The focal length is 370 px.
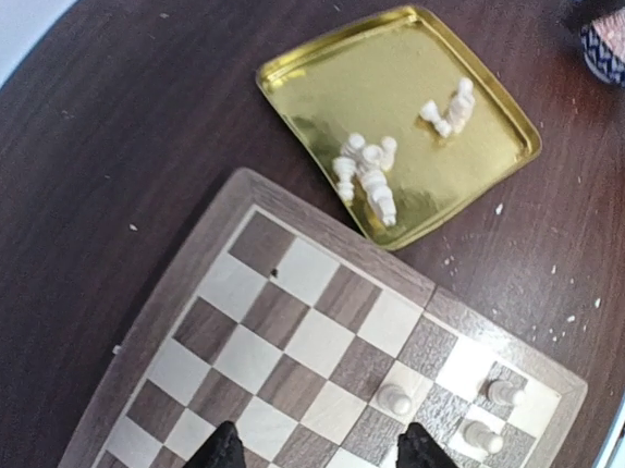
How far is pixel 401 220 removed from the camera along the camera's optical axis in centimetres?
24.7

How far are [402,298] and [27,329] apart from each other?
0.289 metres

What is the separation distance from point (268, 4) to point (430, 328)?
317mm

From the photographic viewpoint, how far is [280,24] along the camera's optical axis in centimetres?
30.0

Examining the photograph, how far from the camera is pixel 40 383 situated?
8.63 inches

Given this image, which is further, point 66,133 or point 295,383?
point 66,133

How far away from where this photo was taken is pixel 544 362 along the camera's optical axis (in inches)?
7.74

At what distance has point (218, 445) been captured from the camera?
2.97 inches

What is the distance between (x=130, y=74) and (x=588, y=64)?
0.462 metres

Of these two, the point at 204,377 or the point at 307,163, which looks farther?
the point at 307,163

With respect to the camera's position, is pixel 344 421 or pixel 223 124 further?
pixel 223 124

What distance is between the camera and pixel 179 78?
28.5 centimetres

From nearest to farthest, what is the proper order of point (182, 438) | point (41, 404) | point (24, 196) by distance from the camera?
point (182, 438)
point (41, 404)
point (24, 196)

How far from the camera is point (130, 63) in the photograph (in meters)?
0.293

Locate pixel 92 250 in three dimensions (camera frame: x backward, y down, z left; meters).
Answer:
(-0.247, 0.011, 0.169)

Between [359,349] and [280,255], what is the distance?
7.2cm

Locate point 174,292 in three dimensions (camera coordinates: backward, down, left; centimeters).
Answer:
(-20.7, 3.4, 8.2)

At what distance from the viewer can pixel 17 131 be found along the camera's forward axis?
0.920 feet

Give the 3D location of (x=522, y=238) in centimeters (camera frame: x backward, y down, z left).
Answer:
(-24.4, 0.2, -15.7)

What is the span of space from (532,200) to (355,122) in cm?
15.2

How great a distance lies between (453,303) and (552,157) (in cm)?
17.0

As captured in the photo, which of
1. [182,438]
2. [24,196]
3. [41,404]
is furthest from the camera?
[24,196]

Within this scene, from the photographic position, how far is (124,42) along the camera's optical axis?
11.89 inches
